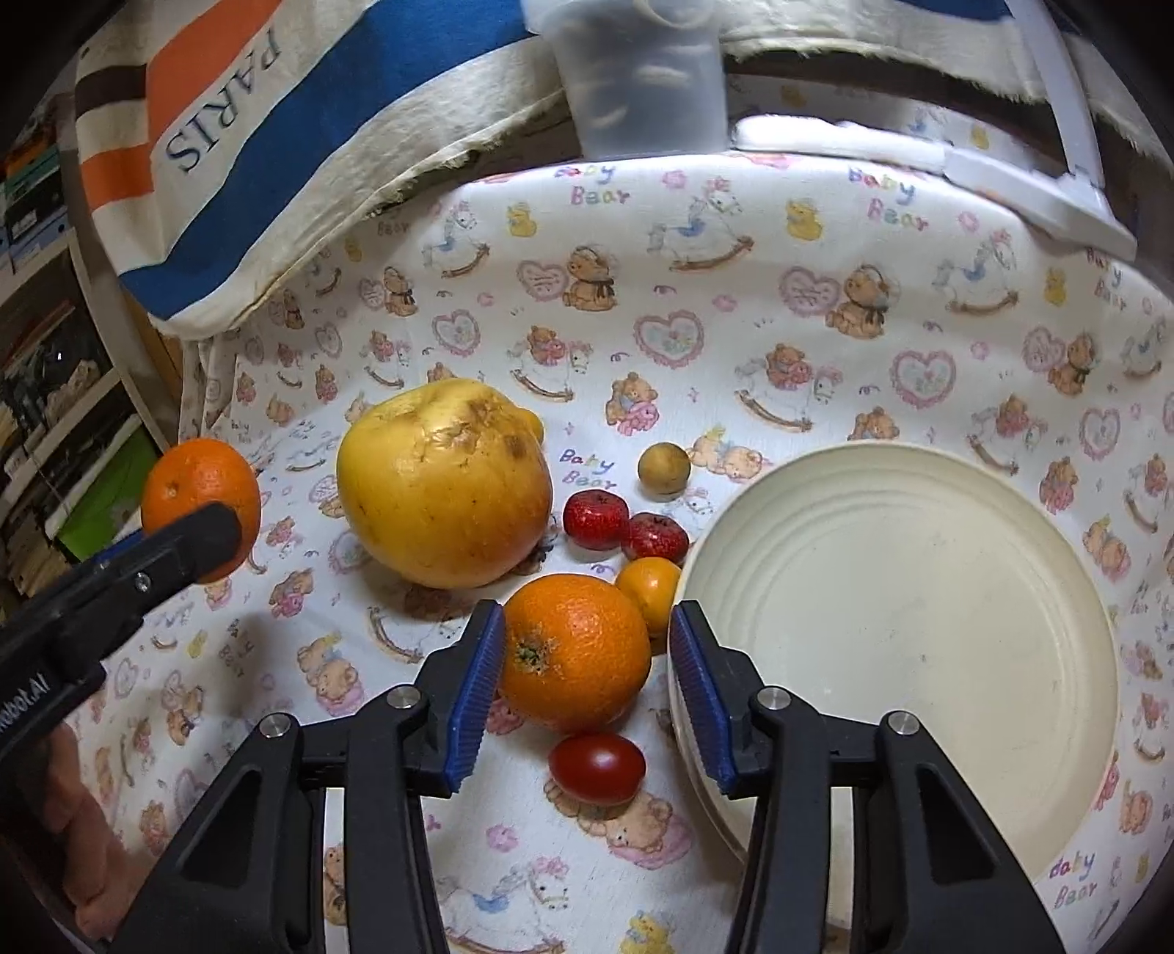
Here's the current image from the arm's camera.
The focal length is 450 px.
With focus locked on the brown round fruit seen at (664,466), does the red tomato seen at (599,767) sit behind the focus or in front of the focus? in front of the focus
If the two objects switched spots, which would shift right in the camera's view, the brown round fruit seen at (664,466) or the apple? the apple
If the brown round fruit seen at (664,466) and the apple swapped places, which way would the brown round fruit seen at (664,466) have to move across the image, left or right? left
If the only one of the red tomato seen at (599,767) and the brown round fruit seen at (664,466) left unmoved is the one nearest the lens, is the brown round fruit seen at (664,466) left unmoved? no
